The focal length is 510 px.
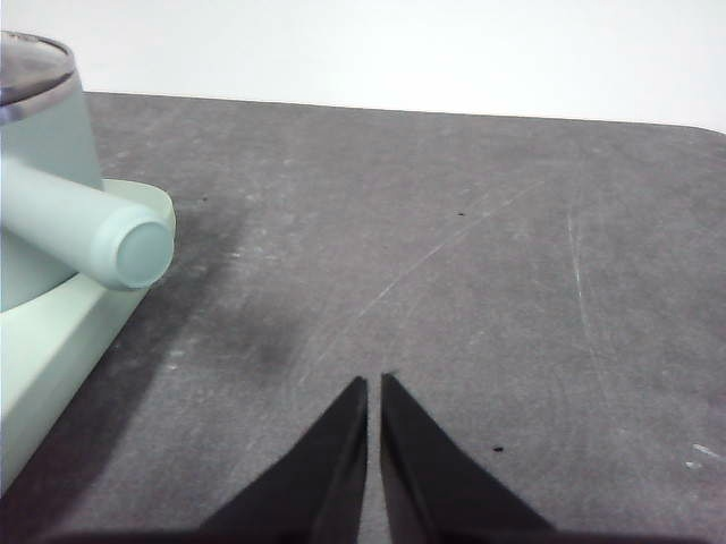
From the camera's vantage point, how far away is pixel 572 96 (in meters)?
0.68

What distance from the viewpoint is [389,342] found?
1.012 ft

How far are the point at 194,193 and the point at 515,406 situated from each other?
32.9 cm

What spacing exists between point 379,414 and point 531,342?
11.1 centimetres

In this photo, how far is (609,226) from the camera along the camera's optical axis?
0.45m

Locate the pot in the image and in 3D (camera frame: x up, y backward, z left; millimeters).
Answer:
[34, 192], at (30, -194, 127)

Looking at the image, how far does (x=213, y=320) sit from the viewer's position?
1.037 feet

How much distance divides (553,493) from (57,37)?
2.486ft

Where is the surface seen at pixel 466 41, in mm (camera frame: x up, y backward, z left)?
(288, -645, -119)

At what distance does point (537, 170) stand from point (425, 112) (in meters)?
0.21

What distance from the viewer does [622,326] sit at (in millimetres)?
332

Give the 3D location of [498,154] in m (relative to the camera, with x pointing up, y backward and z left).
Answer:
(0.131, -0.575, -0.142)

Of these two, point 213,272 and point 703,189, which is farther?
point 703,189

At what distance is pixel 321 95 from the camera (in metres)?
0.69

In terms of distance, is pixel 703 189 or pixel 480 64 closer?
pixel 703 189

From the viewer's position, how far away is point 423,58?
0.66 m

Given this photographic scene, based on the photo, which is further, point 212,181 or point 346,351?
point 212,181

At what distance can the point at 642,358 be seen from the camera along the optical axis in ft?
1.01
